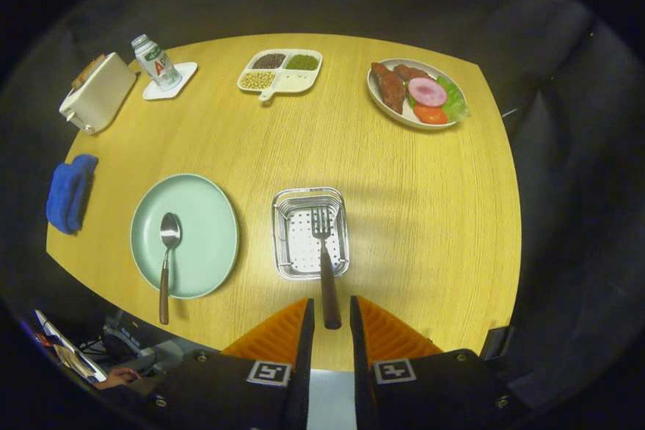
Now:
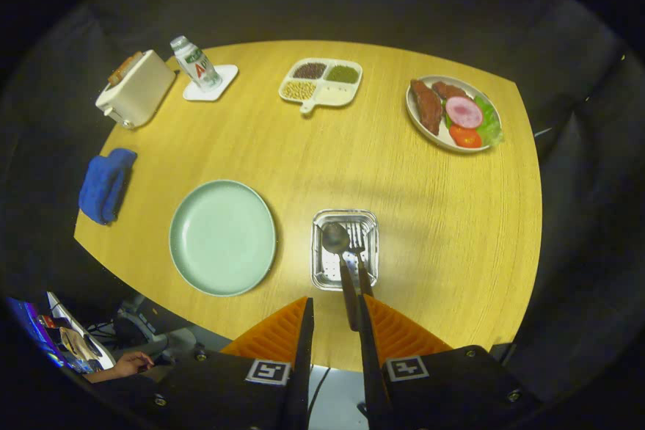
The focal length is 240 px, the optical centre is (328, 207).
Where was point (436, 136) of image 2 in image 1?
[400, 114]
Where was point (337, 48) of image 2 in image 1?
[298, 38]
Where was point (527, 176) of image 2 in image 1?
[498, 152]
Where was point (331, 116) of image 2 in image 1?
[291, 103]
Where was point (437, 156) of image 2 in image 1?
[403, 135]
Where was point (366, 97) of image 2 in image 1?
[326, 82]
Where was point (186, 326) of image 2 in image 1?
[169, 338]
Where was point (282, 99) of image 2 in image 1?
[240, 90]
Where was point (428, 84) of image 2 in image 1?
[390, 67]
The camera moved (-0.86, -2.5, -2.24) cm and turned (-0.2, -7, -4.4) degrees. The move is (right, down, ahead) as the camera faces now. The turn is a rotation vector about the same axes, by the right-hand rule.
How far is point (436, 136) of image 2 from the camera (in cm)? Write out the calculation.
Match in image 1: (400, 114)
Lens distortion: too large to triangulate
Depth ≈ 36.1 cm
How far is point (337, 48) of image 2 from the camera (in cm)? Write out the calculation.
Match in image 1: (298, 38)
Lens distortion: too large to triangulate
Depth ≈ 47.0 cm
